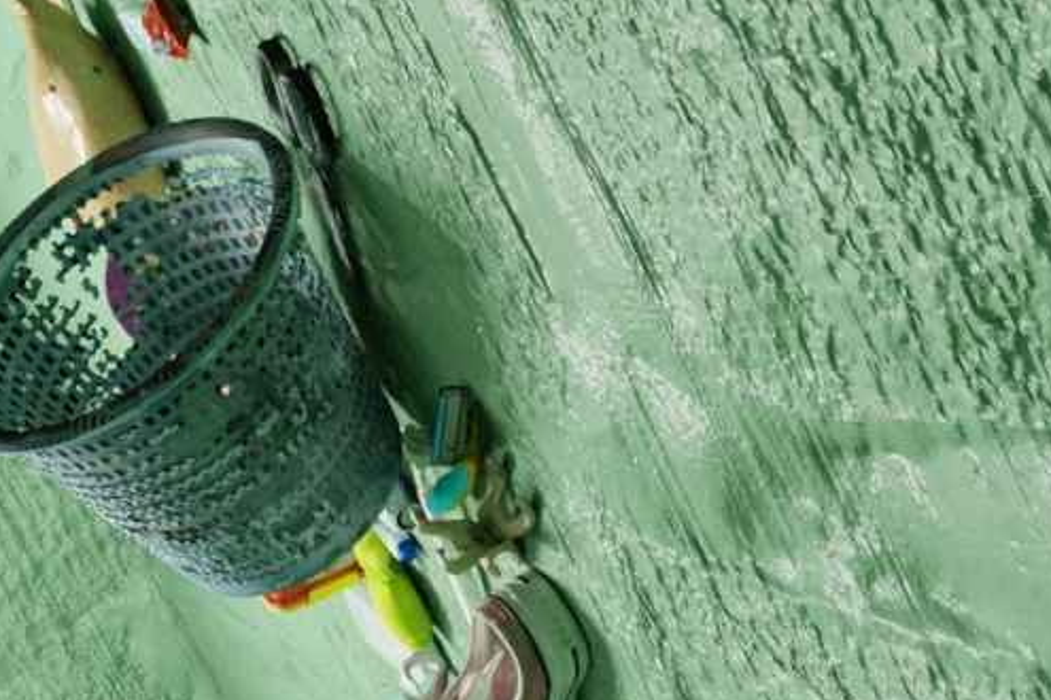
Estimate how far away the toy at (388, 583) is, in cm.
131.1
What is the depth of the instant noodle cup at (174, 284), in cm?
120.5
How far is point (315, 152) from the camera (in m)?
0.999
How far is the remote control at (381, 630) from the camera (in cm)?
141.8
